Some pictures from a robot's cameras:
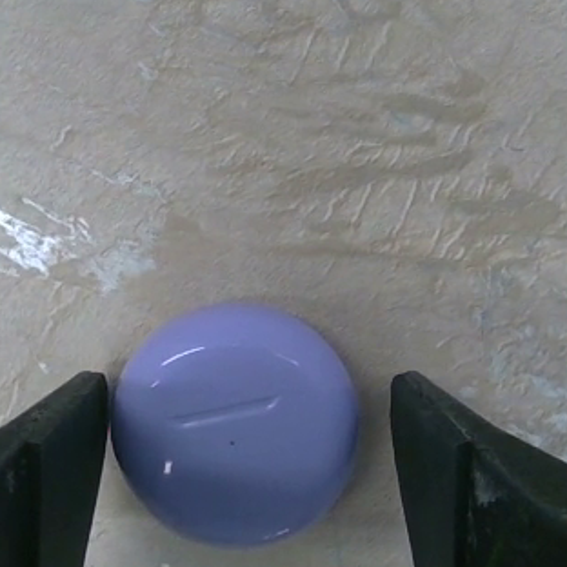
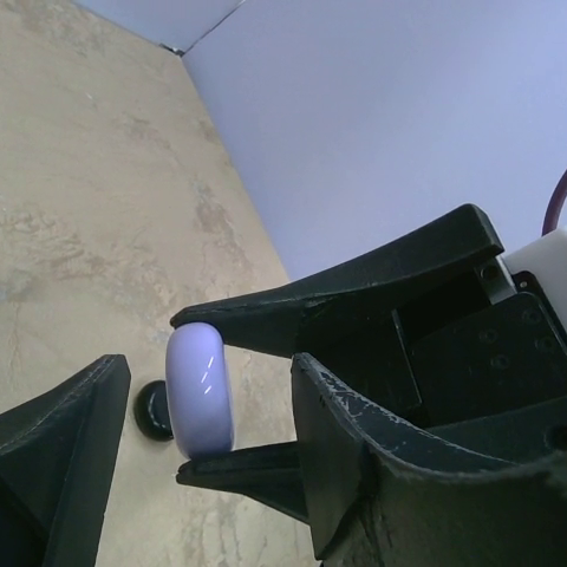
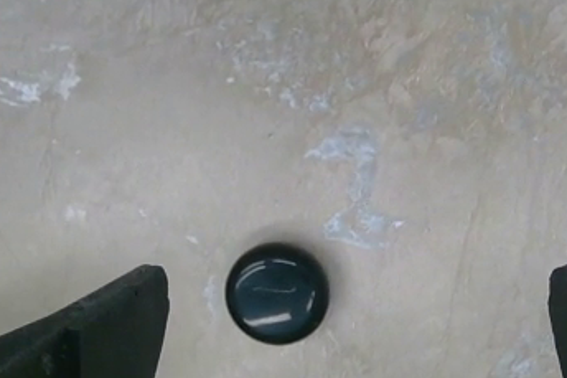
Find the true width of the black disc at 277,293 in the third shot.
4.7 cm
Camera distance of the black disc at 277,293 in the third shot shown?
29.7 cm
